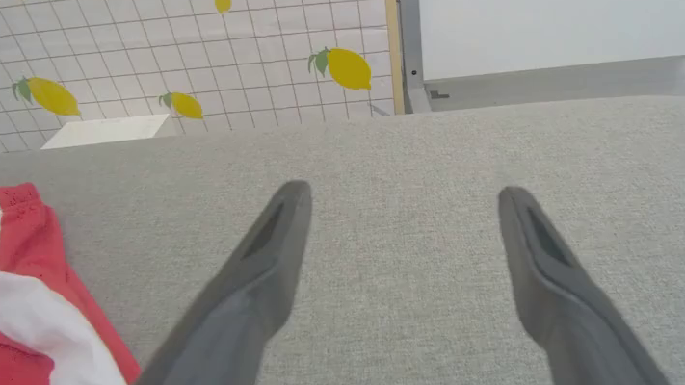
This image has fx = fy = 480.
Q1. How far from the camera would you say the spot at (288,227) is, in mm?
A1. 93 millimetres.

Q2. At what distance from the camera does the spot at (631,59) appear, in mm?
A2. 1044 millimetres.

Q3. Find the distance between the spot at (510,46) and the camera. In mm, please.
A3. 1036 millimetres.

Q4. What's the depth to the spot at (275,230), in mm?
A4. 92 millimetres.

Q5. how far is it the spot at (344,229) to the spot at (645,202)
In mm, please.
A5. 196 millimetres.

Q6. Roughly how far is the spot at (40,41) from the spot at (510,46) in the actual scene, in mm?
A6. 950 millimetres.

